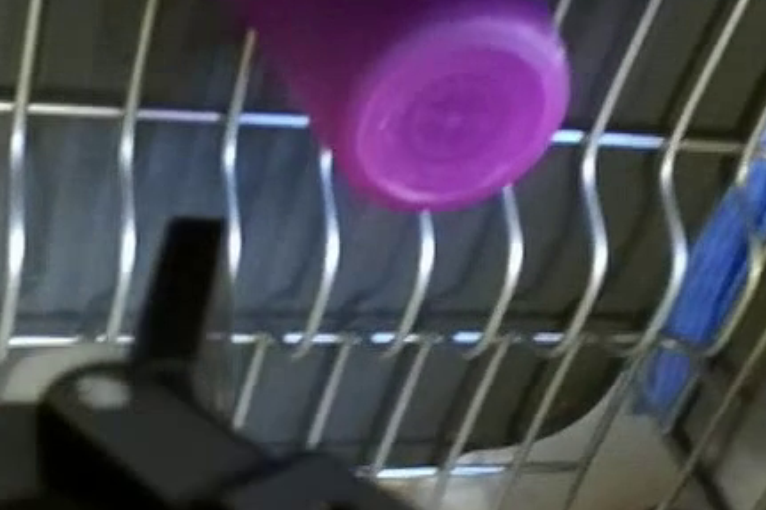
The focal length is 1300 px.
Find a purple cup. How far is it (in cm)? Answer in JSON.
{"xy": [411, 47], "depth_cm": 27.1}
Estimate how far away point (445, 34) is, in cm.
27.1
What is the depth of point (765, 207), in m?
0.458
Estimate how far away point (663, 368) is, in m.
0.506
